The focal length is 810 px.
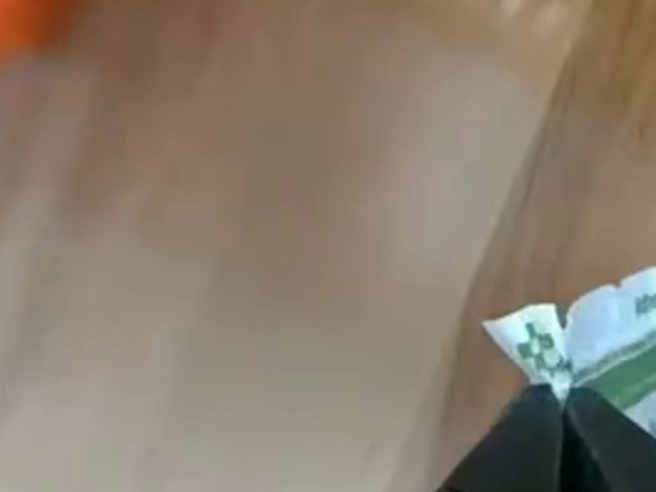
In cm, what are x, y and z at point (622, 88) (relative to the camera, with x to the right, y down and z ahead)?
(5.3, -2.9, 14.1)

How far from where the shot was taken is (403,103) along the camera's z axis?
0.141 metres

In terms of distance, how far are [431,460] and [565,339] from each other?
0.033 metres

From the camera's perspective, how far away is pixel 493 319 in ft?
0.469

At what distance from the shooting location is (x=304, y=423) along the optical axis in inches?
5.64

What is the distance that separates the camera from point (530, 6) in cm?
14.0

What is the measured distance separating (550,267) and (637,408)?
0.033 metres

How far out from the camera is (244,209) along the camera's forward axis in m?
0.141

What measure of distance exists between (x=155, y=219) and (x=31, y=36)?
0.033 metres

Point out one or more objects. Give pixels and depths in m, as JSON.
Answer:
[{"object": "green-and-white packet", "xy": [642, 344], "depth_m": 0.143}]

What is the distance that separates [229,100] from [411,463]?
0.231 feet

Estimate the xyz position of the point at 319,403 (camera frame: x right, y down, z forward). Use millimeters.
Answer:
(-1, 28, 143)

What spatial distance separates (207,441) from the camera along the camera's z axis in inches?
5.64

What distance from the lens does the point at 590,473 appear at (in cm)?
7.8

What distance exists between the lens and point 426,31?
0.140 m
